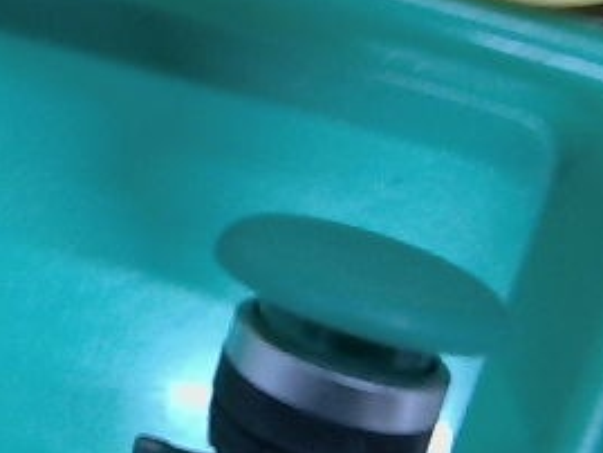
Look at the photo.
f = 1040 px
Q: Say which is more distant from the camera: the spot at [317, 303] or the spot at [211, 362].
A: the spot at [211, 362]
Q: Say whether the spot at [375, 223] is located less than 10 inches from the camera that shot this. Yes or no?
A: yes
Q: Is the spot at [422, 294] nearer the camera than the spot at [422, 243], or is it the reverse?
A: the spot at [422, 294]
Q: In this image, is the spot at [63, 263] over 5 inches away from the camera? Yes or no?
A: yes
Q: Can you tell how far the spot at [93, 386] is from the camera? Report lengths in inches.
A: 8.9 inches
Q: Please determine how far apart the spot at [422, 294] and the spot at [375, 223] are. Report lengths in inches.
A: 3.0 inches
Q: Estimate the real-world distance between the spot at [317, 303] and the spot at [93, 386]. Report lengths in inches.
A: 4.0 inches
